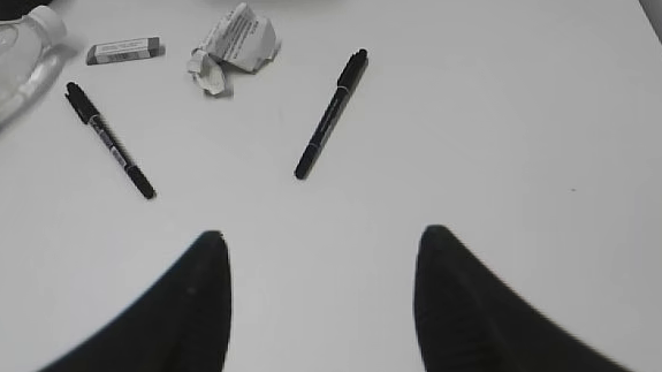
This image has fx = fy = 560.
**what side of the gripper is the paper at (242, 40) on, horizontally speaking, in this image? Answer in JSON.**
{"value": "left"}

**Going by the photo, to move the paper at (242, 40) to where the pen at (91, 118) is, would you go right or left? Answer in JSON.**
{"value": "left"}

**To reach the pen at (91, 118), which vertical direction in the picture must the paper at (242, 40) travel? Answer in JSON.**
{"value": "down"}

